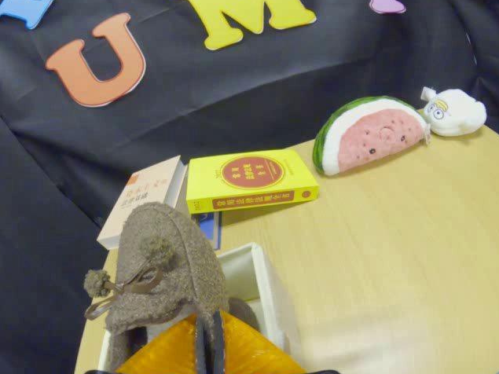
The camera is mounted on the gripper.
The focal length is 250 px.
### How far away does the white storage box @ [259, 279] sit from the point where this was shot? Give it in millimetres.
Looks like 242 millimetres.

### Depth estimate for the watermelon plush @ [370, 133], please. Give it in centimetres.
45.6 centimetres, roughly.

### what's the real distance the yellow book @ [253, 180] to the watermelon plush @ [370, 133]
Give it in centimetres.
roughly 28.8 centimetres

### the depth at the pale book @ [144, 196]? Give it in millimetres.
The pale book @ [144, 196] sits about 583 millimetres away.

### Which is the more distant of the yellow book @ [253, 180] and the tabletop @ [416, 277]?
The yellow book is further.

